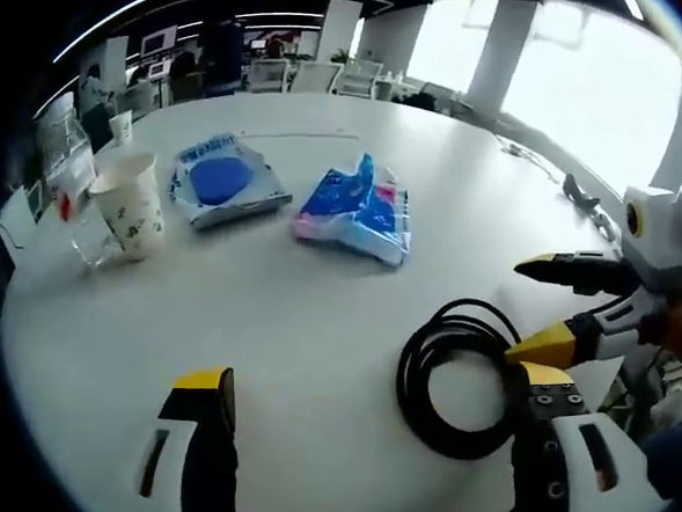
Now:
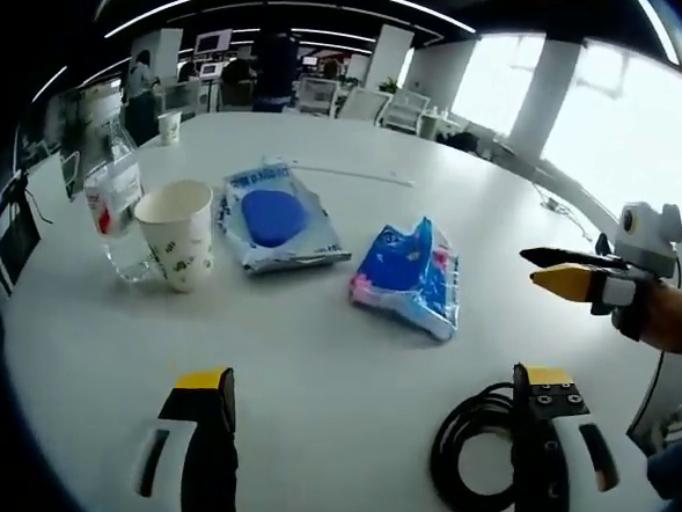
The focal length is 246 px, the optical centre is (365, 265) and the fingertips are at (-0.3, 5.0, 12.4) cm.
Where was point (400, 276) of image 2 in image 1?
[341, 208]
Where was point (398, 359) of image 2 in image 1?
[350, 289]
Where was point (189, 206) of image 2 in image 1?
[134, 170]
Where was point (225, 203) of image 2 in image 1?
[175, 177]
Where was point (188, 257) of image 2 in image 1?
[138, 220]
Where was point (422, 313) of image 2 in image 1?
[366, 238]
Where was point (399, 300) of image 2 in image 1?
[340, 228]
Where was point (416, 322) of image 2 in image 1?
[362, 249]
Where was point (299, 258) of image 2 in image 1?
[241, 205]
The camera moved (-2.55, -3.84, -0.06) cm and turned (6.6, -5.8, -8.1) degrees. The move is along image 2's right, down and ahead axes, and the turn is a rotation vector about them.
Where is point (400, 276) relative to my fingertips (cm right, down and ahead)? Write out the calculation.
Same point in image 1: (341, 208)
Lens distortion: small
With the camera's turn undone = (341, 208) rotated by (-6.6, 5.8, 8.1) degrees = (372, 236)
Disparity in y = 236 − 276 = -40 px
Pixels from centre = 236 − 265 = -29 px
Depth = (focal length × move down − pixels from centre × move ahead) ÷ disparity = (246 × (-3.84) − (-29) × (-0.06)) ÷ (-40) = (-944.64 − 1.74) ÷ (-40) = -946.38 ÷ (-40) = 23.7 cm
Right of the camera = (x − centre x) × depth ÷ focal length = (400 − 365) × 23.7 ÷ 246 = 3.4 cm
Down from the camera = (y − centre y) × depth ÷ focal length = (276 − 265) × 23.7 ÷ 246 = 1.1 cm
From the fingertips = (right, down, depth) − fingertips = (3.4, 1.1, 23.7) − (-0.3, 5.0, 12.4) = (3.7, -3.9, 11.3) cm
Would closing now pinch that exact spot? no
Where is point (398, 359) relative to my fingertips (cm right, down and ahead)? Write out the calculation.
Same point in image 1: (350, 289)
Lens distortion: too large to triangulate
Depth by eye ≈ 19.0 cm
Right of the camera ≈ 2.8 cm
Down from the camera ≈ 7.7 cm
From the fingertips = (right, down, depth) − fingertips = (2.8, 7.7, 19.0) − (-0.3, 5.0, 12.4) = (3.1, 2.7, 6.6) cm
Would closing now pinch that exact spot? no
